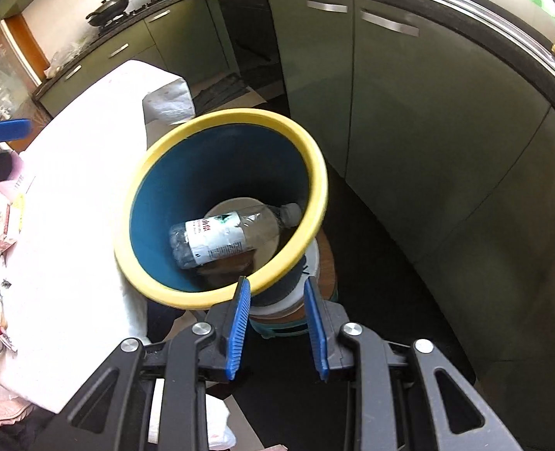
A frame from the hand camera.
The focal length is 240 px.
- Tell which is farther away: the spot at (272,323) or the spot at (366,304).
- The spot at (366,304).
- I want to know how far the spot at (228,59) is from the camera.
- 1316 mm.
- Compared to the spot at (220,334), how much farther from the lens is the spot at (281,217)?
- 247 mm.
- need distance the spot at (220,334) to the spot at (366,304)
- 745 mm.
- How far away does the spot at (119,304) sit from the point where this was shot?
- 184 mm.
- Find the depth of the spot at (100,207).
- 196 mm.
